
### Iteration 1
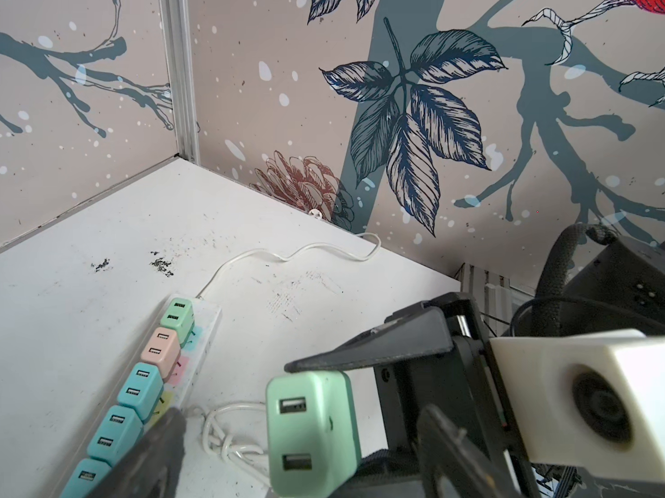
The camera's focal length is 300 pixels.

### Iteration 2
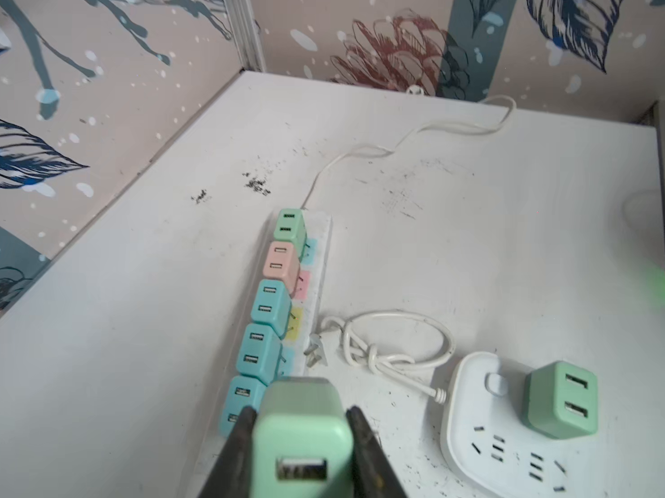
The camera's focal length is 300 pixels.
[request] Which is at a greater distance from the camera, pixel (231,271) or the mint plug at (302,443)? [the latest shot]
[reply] Farther: pixel (231,271)
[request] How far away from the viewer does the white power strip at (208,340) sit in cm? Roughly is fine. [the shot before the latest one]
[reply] Looks like 39 cm.
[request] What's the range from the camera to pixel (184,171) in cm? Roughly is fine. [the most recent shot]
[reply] Looks like 50 cm.
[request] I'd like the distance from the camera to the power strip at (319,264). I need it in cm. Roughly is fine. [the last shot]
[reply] The camera is 35 cm from the power strip at (319,264).
